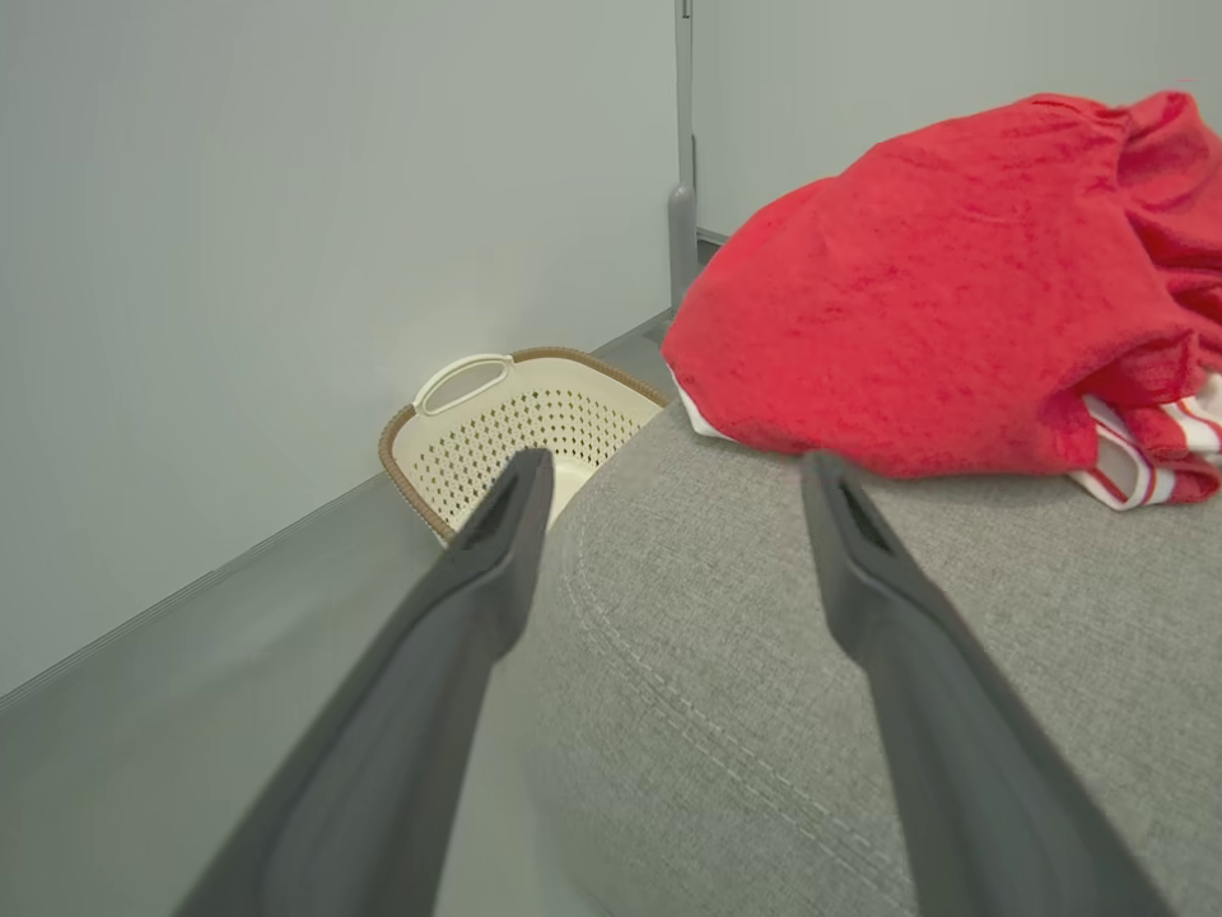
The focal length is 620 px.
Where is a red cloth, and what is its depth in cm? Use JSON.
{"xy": [1040, 259], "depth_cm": 20.7}
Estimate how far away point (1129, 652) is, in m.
0.177
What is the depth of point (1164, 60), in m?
0.591
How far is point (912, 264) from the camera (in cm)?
22.9
